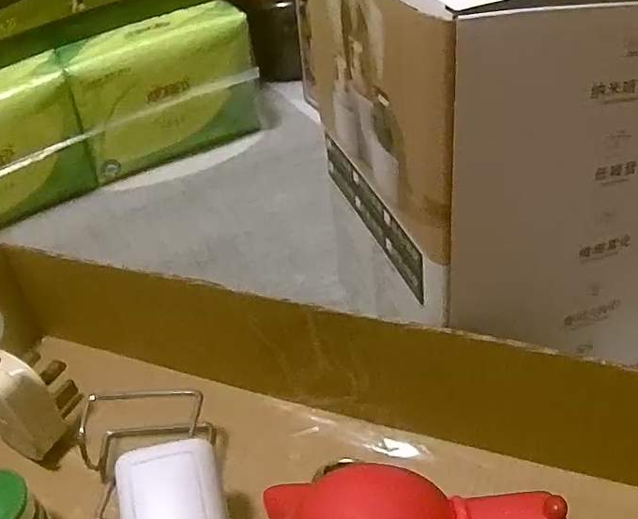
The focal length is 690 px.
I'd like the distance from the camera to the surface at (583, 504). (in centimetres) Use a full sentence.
The camera is separated from the surface at (583, 504) by 24.7 centimetres.
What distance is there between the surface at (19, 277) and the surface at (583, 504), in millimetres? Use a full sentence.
The estimated distance from the surface at (583, 504) to the surface at (19, 277) is 289 millimetres.
